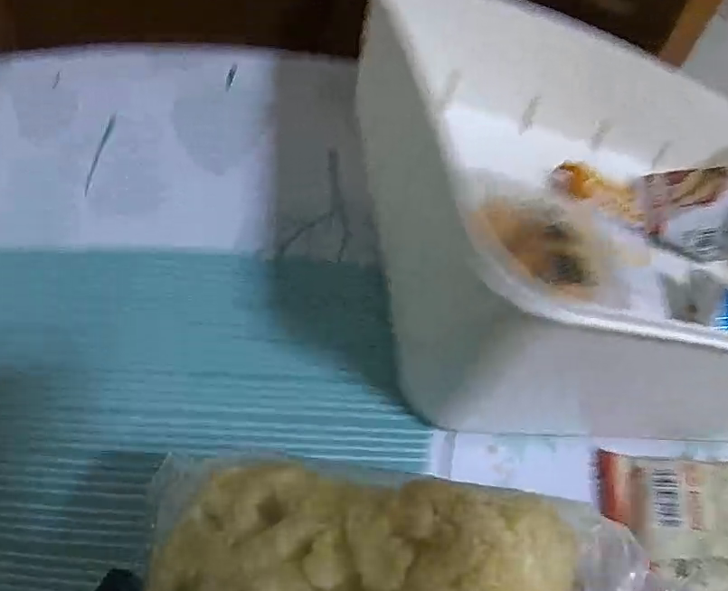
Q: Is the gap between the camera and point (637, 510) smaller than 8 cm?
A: No.
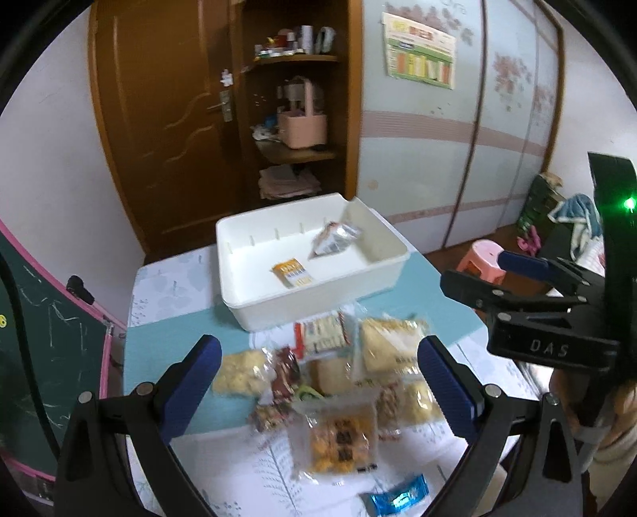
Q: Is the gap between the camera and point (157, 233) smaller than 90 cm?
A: No.
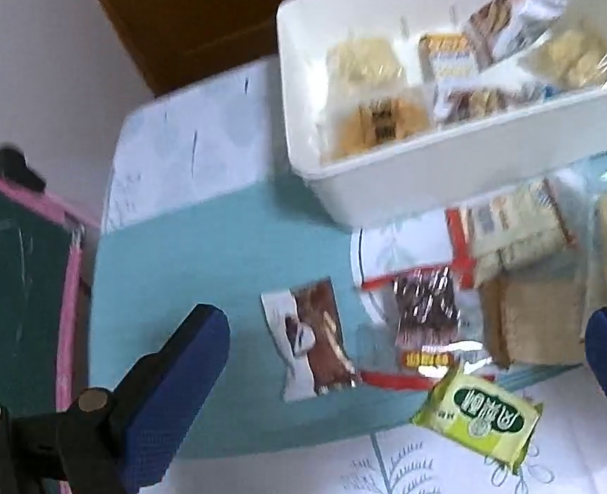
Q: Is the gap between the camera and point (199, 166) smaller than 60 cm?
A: Yes.
